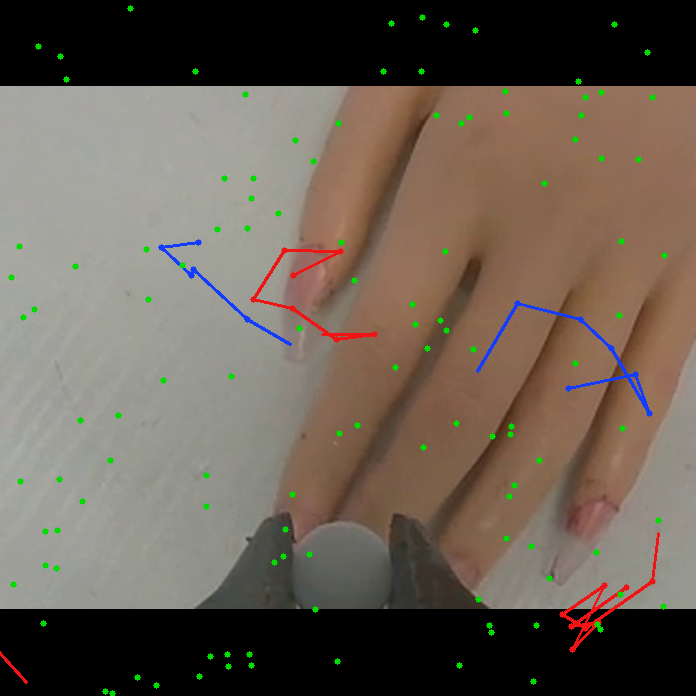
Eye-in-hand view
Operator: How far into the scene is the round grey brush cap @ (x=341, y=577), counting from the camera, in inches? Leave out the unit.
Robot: 4.8
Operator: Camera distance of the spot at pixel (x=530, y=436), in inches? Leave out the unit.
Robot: 6.6
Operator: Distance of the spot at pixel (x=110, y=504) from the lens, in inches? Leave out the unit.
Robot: 7.2
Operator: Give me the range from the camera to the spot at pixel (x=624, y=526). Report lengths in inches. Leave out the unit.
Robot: 7.0
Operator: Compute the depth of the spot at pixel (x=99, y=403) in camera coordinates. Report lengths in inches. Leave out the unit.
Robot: 7.5
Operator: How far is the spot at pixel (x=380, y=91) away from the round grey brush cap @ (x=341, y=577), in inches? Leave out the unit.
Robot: 4.2
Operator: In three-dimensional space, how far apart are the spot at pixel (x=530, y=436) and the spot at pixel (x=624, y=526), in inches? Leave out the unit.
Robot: 1.3
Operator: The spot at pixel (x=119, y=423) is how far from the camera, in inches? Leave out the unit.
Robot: 7.4
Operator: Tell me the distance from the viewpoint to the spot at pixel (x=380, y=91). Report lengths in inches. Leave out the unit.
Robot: 7.2
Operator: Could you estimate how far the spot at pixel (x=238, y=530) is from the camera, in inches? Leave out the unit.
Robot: 7.1
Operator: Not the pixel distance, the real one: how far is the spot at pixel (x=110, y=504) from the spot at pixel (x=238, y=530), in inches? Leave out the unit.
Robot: 1.1
